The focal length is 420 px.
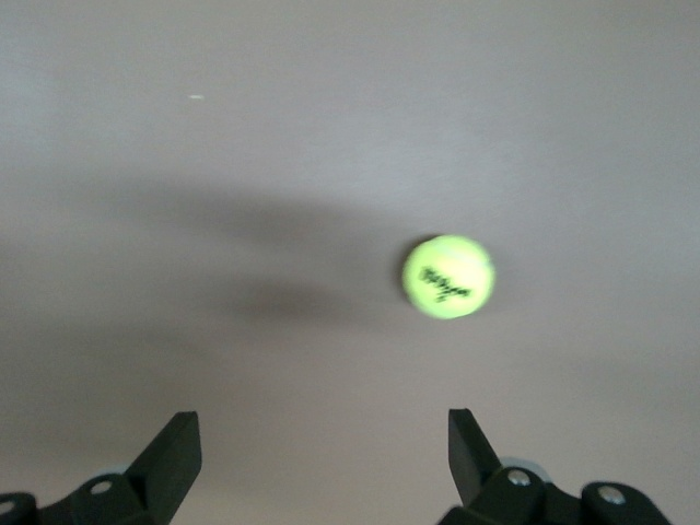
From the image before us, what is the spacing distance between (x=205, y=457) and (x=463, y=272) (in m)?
0.30

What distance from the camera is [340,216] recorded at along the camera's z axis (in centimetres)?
37.0

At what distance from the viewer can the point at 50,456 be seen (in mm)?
404

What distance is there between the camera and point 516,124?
35.9cm

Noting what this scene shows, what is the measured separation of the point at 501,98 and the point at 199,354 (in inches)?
13.76

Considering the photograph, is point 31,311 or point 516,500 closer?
point 516,500

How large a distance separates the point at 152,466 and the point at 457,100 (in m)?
0.34

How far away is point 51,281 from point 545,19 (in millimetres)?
479

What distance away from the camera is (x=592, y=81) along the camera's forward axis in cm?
35.4

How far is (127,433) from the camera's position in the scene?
401 millimetres

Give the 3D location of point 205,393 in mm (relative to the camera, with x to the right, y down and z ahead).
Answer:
(-139, 121, 396)

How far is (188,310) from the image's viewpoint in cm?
38.2

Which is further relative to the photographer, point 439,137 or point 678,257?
point 678,257

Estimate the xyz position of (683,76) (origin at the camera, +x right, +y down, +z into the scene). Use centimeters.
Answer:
(28.0, -15.9, 35.5)

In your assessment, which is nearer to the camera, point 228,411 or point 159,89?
point 159,89

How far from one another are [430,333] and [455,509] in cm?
30.8

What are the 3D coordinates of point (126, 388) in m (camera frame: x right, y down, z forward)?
(-0.212, 0.117, 0.393)

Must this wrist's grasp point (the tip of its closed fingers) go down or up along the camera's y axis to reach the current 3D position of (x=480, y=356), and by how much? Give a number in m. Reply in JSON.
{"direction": "down", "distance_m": 0.026}

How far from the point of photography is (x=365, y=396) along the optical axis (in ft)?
1.32

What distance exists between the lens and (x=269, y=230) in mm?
371

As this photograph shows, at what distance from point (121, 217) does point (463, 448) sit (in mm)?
347

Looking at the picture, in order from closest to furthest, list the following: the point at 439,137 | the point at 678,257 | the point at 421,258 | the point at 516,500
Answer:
the point at 516,500 → the point at 421,258 → the point at 439,137 → the point at 678,257

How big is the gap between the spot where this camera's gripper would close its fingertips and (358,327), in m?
0.23

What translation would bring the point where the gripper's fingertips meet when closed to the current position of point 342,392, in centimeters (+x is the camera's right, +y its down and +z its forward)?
(0.2, 6.1, 23.6)

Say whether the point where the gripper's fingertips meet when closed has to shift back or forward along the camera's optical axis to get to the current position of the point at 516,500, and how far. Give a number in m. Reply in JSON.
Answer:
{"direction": "back", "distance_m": 0.067}

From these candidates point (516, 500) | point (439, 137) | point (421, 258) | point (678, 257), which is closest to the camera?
point (516, 500)

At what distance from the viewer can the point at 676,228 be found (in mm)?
379
